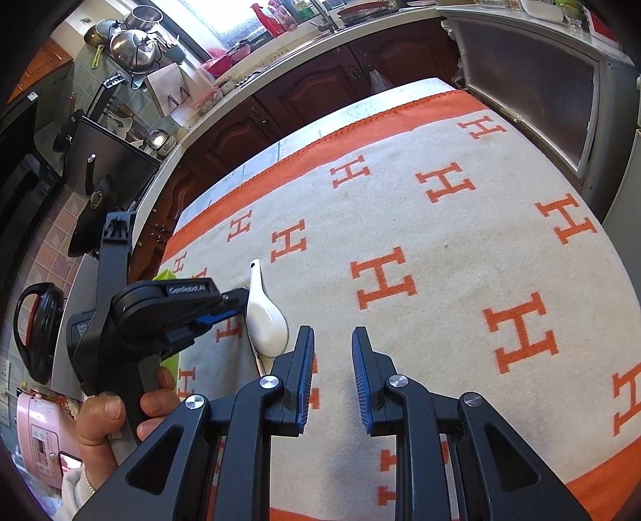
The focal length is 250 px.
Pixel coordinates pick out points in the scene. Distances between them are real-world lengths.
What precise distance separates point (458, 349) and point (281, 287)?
0.17 m

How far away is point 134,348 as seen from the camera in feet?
0.38

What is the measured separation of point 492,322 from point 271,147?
0.48 m

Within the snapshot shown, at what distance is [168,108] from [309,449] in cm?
125.4

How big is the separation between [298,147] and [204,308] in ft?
1.06

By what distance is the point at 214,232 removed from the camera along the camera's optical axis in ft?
1.25

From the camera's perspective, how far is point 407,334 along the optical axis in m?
0.17

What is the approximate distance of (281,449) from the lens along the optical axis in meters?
0.17

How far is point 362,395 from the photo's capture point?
0.270 feet

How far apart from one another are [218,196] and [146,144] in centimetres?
82.2

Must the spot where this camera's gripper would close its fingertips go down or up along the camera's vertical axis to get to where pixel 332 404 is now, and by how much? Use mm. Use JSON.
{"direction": "down", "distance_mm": 60}

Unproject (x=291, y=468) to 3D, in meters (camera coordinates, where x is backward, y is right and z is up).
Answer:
(-0.152, -0.032, -0.157)

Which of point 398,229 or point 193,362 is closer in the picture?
point 398,229

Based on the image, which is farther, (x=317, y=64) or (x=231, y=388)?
(x=317, y=64)

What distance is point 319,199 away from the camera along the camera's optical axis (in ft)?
0.91

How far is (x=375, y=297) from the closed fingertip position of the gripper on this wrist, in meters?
0.07

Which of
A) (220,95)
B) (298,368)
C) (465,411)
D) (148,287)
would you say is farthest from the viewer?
(220,95)

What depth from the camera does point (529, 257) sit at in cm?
14.0

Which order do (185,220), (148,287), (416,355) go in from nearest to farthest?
(148,287) → (416,355) → (185,220)

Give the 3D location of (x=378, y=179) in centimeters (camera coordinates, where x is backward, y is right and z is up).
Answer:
(-24.7, 5.1, 10.3)

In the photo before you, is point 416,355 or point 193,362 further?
point 193,362

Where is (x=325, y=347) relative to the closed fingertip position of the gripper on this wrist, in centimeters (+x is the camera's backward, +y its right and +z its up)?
(-6.2, -0.6, -2.1)

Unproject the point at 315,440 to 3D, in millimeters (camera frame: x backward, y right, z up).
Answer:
(-157, -12, -127)

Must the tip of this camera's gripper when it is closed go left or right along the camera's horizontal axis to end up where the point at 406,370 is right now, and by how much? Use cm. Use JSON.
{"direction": "right", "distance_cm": 5.0}

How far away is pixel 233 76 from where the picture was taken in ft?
3.01

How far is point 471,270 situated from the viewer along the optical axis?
0.16 metres

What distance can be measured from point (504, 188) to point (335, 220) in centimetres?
17.1
